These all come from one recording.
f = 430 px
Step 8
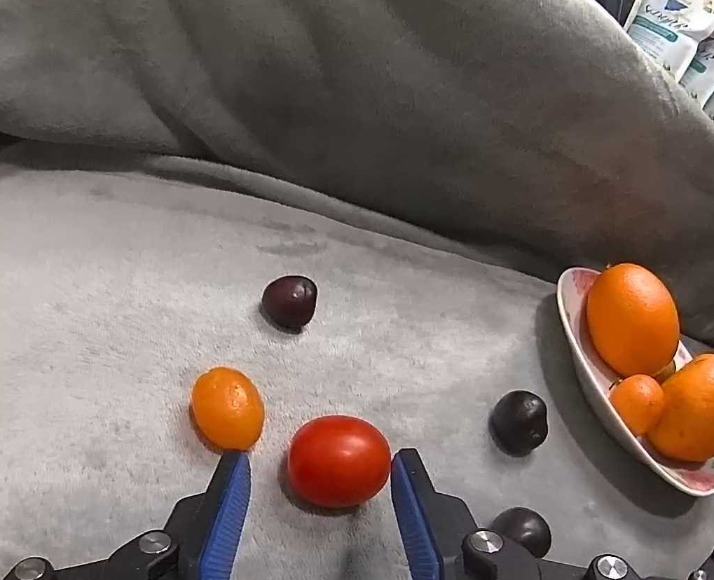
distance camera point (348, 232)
0.253m.
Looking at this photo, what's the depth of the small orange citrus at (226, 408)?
0.128m.
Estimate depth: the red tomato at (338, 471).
0.119m.
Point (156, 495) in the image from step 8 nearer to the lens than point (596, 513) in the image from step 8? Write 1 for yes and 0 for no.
1
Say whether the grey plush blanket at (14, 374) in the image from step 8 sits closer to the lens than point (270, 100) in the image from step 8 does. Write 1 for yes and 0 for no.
1
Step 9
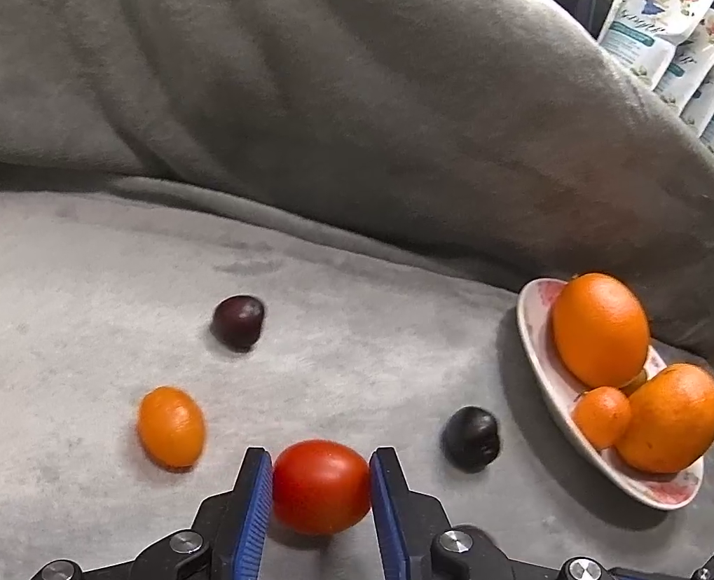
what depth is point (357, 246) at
0.280m.
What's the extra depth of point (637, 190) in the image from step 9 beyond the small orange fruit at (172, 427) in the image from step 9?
0.139m.
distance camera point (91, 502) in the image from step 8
0.099m.
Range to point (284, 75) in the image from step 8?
0.207m.
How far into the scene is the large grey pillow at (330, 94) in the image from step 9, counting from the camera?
0.212m.
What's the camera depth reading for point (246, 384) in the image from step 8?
0.137m.
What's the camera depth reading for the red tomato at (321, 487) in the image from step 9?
0.113m.
